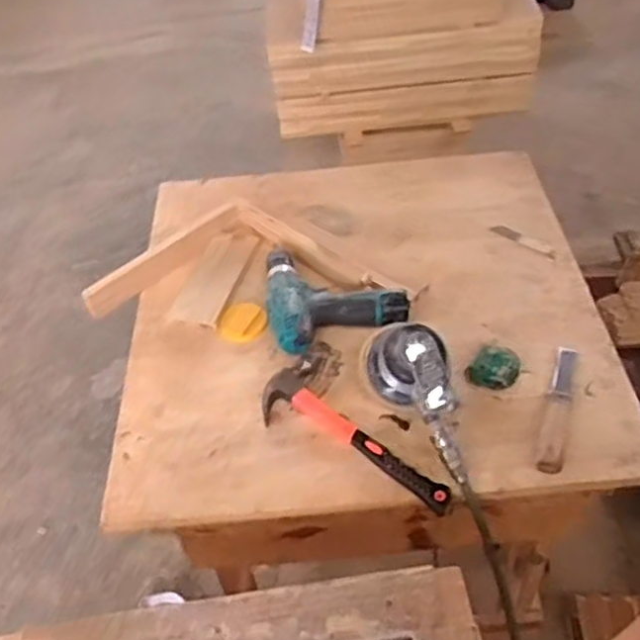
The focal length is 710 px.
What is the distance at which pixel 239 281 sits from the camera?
107.7cm

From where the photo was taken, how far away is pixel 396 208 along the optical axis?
1180 millimetres

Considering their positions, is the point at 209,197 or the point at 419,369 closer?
the point at 419,369

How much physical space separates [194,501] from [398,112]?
137.0 cm

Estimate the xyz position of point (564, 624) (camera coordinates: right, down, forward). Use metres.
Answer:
(0.469, 0.583, 1.379)

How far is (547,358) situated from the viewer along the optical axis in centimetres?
93.9

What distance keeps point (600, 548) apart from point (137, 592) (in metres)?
0.988

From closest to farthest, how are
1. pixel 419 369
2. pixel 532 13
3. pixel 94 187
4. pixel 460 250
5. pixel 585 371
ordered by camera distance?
pixel 419 369 < pixel 585 371 < pixel 460 250 < pixel 532 13 < pixel 94 187

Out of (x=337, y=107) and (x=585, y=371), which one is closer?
(x=585, y=371)

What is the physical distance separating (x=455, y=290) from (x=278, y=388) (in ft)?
1.005

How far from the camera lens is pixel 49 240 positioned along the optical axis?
2410 mm

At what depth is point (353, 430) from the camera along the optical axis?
867 millimetres

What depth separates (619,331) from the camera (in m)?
1.676

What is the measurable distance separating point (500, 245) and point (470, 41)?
91.3cm

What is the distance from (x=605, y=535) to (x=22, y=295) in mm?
1773

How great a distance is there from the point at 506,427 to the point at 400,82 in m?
1.212

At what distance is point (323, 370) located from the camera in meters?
0.953

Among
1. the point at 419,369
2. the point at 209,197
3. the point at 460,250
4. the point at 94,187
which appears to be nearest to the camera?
the point at 419,369

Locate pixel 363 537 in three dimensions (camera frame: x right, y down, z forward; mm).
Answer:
(54, 270, 894)

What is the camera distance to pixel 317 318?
98.8cm

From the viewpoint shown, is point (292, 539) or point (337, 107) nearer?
point (292, 539)

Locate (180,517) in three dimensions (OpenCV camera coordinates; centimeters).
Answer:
(-15.7, 22.3, 81.3)

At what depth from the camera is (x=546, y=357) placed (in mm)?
939
